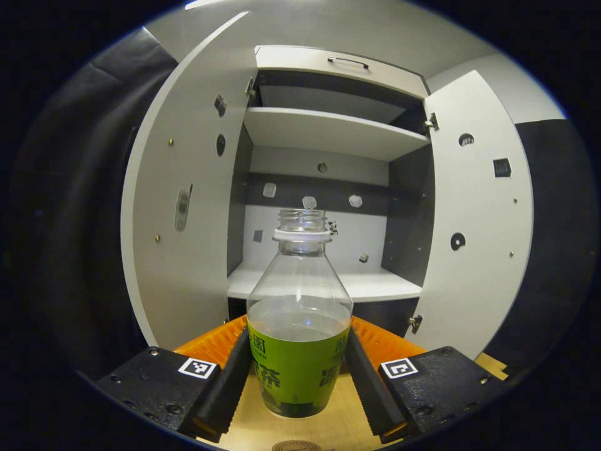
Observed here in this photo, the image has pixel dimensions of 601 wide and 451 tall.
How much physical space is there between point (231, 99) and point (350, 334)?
0.378 m

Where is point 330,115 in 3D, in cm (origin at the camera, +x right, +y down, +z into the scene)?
(7.0, -28.6, 39.2)

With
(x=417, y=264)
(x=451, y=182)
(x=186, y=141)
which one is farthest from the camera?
(x=417, y=264)

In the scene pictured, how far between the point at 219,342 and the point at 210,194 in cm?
22.8

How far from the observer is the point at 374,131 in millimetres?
434

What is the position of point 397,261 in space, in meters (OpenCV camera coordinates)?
(0.300, 0.126, 0.561)

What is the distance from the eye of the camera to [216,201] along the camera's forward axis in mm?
290

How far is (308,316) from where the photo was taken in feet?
0.295

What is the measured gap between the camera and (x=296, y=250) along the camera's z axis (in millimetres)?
102

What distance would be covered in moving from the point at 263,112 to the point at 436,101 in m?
0.449

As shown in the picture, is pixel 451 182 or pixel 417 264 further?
pixel 417 264

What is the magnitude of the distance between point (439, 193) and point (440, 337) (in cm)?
36.4

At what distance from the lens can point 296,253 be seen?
0.336 feet

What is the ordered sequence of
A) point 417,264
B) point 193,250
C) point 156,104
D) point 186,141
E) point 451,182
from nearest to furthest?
point 156,104, point 186,141, point 193,250, point 451,182, point 417,264

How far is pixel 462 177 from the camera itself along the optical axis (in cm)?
30.0

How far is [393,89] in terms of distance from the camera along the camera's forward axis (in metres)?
0.381

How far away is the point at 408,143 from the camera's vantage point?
458 millimetres

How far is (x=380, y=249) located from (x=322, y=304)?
0.637 meters

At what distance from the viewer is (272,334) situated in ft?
0.285

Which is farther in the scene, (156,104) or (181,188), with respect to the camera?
(181,188)

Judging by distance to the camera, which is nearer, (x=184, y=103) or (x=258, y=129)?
(x=184, y=103)

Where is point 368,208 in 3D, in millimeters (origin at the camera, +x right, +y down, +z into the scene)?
(232, -65, 653)

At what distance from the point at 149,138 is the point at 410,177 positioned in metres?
0.610
